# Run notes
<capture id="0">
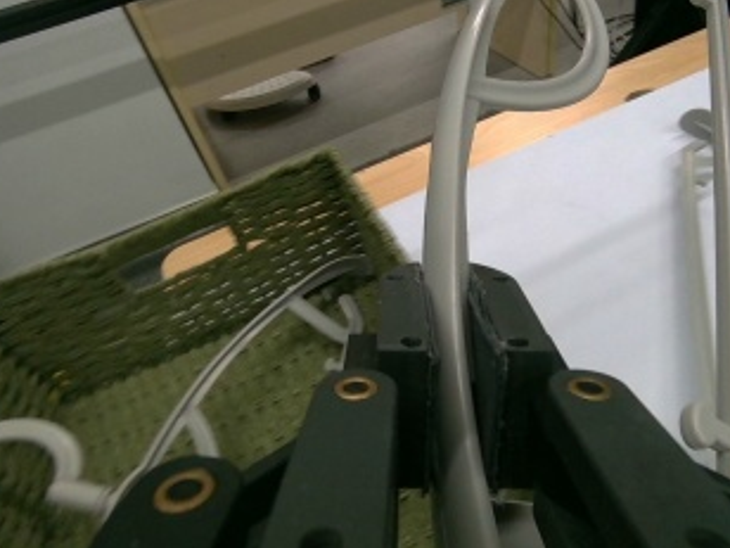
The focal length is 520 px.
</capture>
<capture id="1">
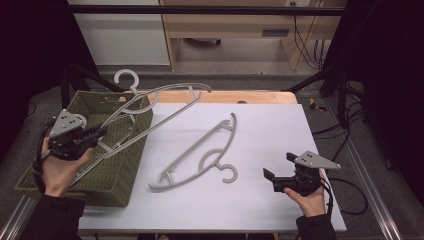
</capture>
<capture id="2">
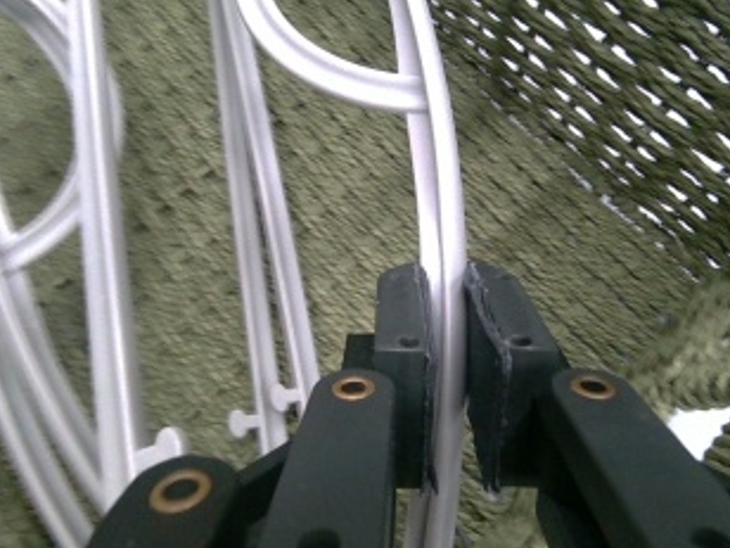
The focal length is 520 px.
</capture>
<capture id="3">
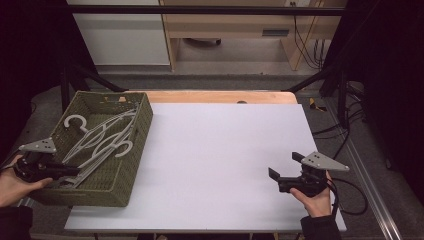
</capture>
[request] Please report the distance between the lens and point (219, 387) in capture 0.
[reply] 1.2 feet
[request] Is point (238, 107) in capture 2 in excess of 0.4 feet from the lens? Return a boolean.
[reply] true
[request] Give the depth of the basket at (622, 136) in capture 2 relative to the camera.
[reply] 0.7 feet
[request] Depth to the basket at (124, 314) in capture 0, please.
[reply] 1.2 feet
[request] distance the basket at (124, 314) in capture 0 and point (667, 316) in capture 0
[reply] 1.2 feet
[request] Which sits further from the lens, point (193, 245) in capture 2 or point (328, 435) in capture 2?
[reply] point (193, 245) in capture 2
